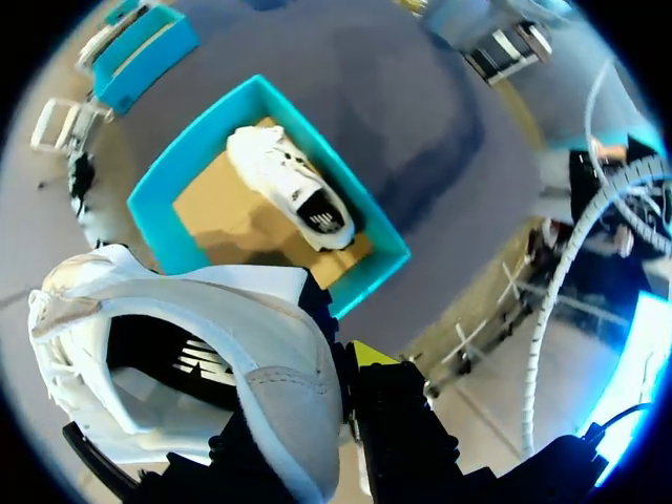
I want the one farther from the camera, point (254, 80) or point (419, 364).
(A) point (254, 80)
(B) point (419, 364)
B
Which is the closer of the two, point (482, 218) or point (165, 186)?
(A) point (165, 186)
(B) point (482, 218)
A
What's the camera depth reading for point (356, 186)?
(A) 0.28 meters
(B) 0.06 meters
(C) 0.13 meters
A
How much is the distance from point (482, 218) to point (378, 246)?
(A) 0.60 meters
(B) 0.31 meters
B
please estimate depth for point (273, 98)
(A) 0.27 meters
(B) 0.16 meters
A
Report the point-to-point distance between point (419, 364) and point (254, 80).
(A) 1.11 meters
(B) 0.72 meters
(C) 2.62 meters
(D) 1.71 meters
D
What is the depth value of point (378, 246)?
(A) 1.26 meters
(B) 0.72 meters
(C) 0.41 meters
(D) 2.23 meters
C
Find the distance between point (273, 98) and point (165, 186).
(A) 0.25 meters
(B) 1.95 meters
(C) 0.99 meters
(D) 0.50 meters
A
